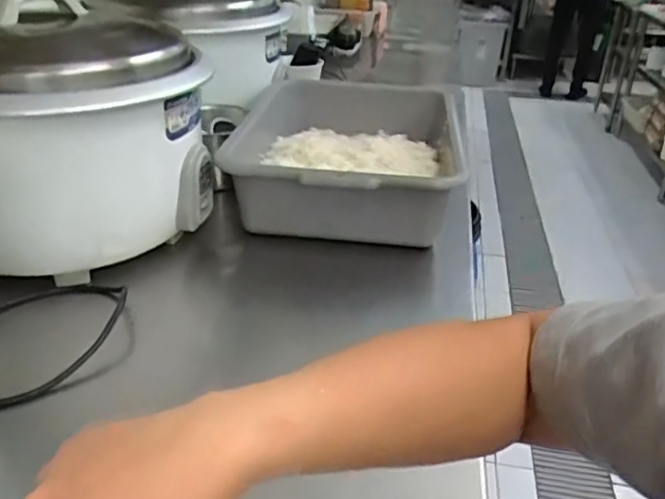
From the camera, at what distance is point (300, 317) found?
967mm

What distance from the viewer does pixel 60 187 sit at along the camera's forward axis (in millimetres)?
790

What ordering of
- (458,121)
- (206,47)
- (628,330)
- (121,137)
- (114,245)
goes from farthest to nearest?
(458,121) → (206,47) → (114,245) → (121,137) → (628,330)

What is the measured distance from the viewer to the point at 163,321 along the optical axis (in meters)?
0.953

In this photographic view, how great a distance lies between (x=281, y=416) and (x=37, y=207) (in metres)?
0.648

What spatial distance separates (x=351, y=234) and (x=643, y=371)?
68.3 centimetres

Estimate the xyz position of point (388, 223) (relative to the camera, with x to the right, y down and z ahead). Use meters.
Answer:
(0.084, -0.039, 0.914)

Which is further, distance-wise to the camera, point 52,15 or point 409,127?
point 409,127

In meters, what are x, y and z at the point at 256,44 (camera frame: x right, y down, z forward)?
(-0.158, -0.425, 1.253)

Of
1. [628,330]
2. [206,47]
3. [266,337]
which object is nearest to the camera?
[628,330]

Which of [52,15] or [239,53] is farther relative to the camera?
[239,53]

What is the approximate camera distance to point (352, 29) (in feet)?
8.041

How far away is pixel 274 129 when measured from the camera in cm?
129.5

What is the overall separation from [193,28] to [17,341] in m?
0.717

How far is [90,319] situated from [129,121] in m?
0.269

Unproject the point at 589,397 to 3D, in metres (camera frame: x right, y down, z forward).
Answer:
(0.124, 0.072, 0.293)

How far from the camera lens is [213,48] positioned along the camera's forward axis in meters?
1.273

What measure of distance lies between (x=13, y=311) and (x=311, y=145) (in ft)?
1.859

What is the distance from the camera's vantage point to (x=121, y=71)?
791mm

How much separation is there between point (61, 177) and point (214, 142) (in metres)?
0.359

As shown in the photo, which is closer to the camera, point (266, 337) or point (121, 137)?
point (121, 137)

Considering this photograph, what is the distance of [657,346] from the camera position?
0.273m

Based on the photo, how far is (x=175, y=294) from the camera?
94.0cm
